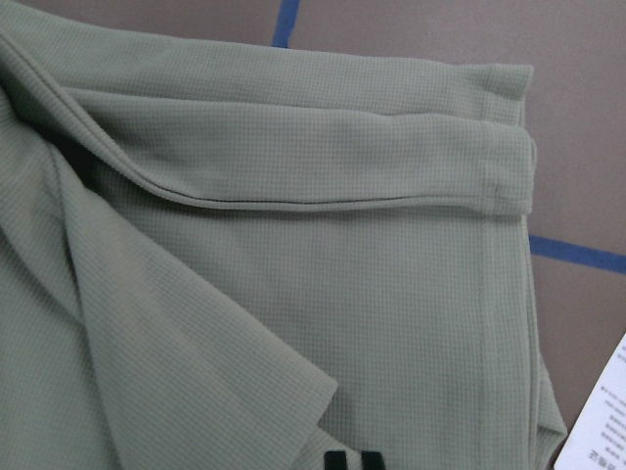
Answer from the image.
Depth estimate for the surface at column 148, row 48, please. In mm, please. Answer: 230
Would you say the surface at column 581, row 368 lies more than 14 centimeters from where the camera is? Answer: Yep
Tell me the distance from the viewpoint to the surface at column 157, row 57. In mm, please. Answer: 228
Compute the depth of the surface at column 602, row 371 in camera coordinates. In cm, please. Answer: 22.0
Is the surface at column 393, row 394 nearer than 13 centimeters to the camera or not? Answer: Nope
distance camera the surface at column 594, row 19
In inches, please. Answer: 10.4
